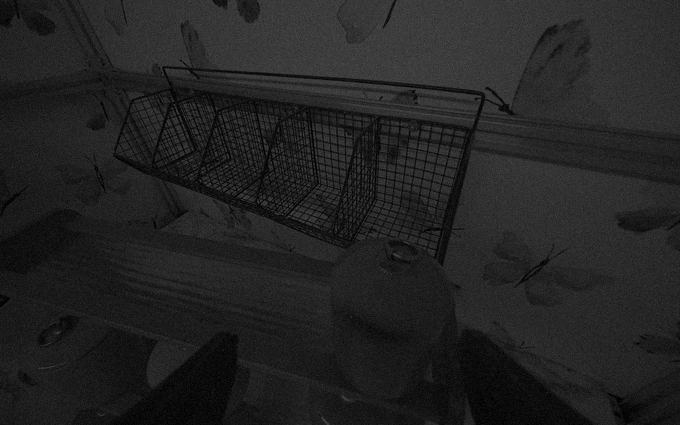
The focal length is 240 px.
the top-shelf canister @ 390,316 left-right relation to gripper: right
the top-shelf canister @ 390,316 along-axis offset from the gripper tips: 31 millimeters
